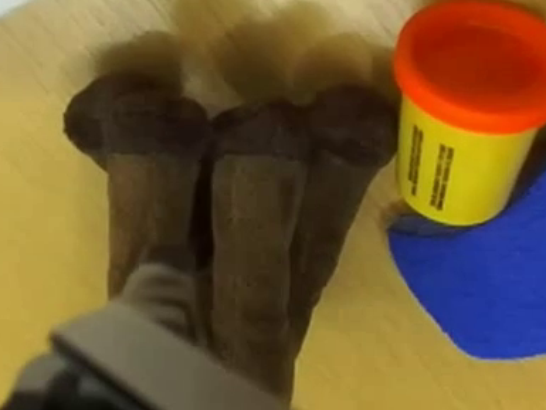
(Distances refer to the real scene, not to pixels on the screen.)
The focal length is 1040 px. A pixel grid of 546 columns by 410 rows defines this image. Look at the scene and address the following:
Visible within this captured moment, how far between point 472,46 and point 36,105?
16.4 centimetres

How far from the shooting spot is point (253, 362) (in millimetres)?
329

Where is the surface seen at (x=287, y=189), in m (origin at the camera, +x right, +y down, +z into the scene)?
(0.004, -0.005, 0.317)

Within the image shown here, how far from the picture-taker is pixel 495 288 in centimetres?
34.9

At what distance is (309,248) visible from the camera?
1.125ft

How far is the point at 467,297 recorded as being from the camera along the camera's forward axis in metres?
0.357

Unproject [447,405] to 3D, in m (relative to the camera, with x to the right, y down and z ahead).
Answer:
(0.071, 0.081, 0.429)

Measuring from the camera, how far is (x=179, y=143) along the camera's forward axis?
31.6cm

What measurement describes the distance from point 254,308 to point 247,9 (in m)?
0.095

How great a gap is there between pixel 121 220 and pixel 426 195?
96 mm

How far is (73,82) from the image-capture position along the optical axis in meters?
0.364

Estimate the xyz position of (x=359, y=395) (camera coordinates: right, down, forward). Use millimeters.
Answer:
(36, 78, 437)

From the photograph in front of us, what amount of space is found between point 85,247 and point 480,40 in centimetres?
19.2

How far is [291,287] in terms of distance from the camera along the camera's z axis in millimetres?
337

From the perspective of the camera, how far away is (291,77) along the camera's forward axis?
1.123 feet

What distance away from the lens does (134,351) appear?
0.387ft
